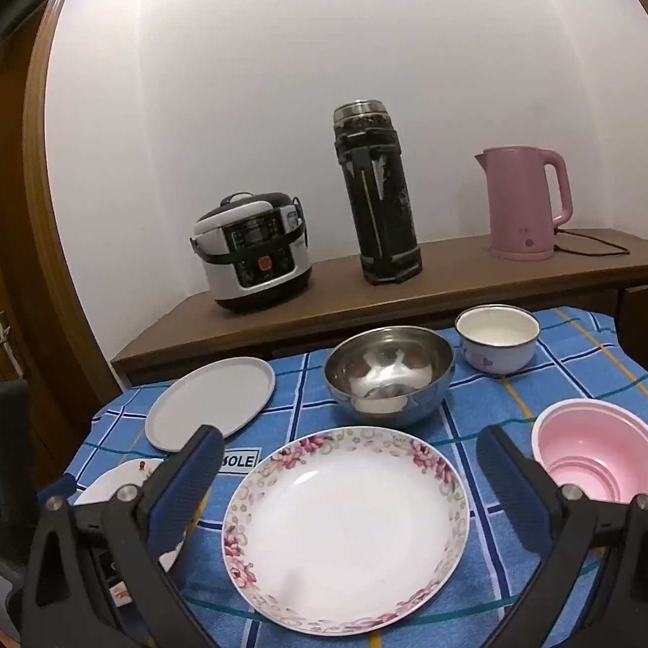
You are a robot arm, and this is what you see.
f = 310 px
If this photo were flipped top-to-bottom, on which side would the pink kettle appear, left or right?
Right
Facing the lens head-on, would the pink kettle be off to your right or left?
Left
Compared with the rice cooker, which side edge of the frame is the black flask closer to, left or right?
Right
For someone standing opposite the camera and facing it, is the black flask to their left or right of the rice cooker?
Left
